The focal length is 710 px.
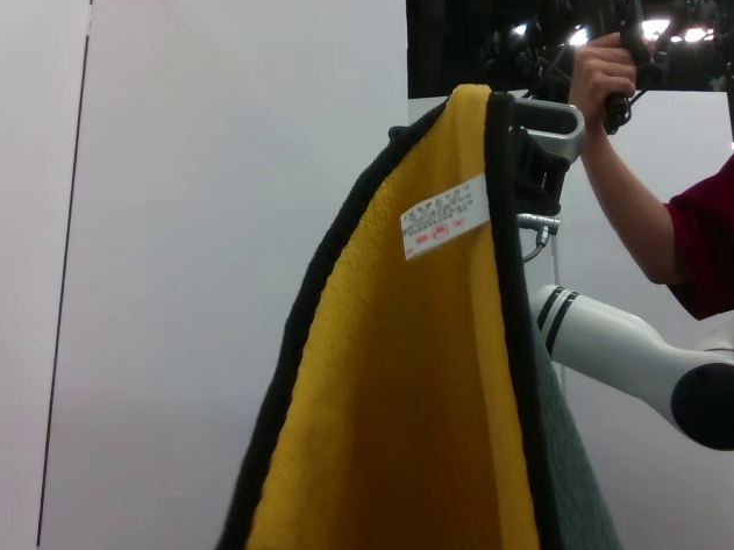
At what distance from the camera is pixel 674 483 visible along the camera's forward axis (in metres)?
1.35

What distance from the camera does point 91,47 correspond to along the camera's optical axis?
89.1 cm

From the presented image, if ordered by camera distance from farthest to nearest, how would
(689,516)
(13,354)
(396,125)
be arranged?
1. (689,516)
2. (396,125)
3. (13,354)

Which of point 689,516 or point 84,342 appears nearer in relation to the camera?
point 84,342

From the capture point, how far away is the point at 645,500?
1.34m

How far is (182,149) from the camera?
86.3cm

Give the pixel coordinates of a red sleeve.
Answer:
(683, 228)

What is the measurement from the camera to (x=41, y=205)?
2.554ft

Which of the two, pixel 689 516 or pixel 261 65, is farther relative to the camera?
pixel 689 516

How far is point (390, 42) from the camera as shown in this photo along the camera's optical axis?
906 mm

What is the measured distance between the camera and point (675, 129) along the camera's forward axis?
4.993ft

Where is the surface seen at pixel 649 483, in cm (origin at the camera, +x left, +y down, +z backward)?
(-53.1, 39.2, -134.9)

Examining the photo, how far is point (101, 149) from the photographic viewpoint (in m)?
0.86

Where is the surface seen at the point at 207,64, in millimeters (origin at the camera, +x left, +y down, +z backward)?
(199, -264, -891)

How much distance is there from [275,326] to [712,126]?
1.17 m

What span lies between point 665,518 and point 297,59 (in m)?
1.07

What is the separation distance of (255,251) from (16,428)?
0.31m

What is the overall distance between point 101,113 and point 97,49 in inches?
3.43
